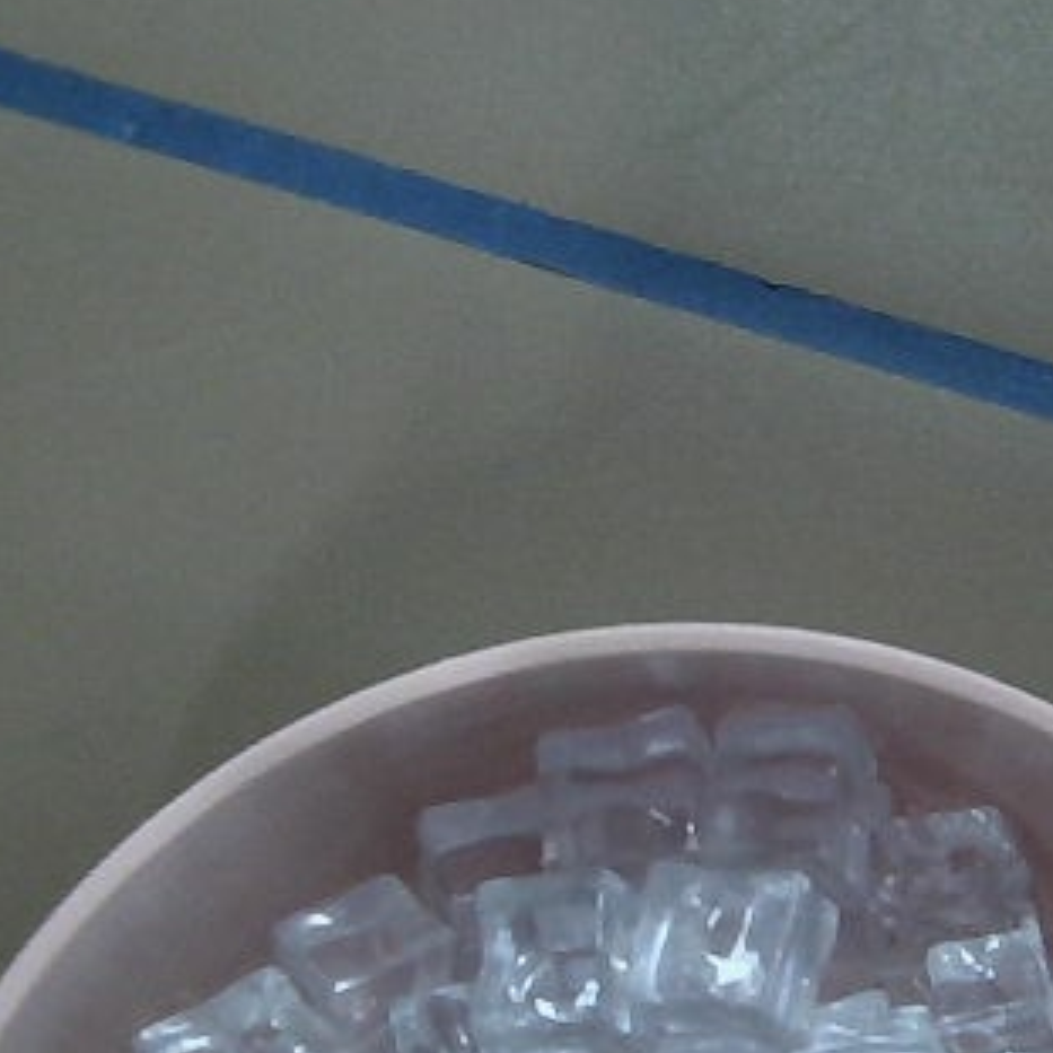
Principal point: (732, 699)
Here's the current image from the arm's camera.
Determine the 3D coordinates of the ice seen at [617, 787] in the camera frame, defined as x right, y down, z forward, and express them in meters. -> -0.017, 0.013, 0.227
